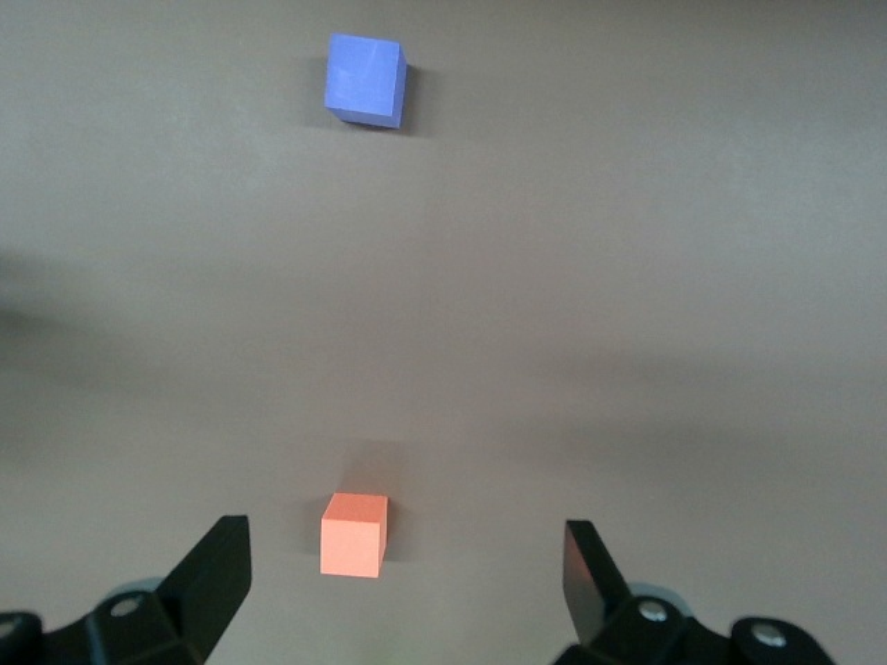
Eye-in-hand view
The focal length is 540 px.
the blue block at (365, 68) how wide
(Unit: cm) Answer in a sentence.
That'd be about 6.5 cm.
I want to know how far the blue block at (365, 68) is from the camera. (Unit: cm) Tell me briefly.
Roughly 45.3 cm.
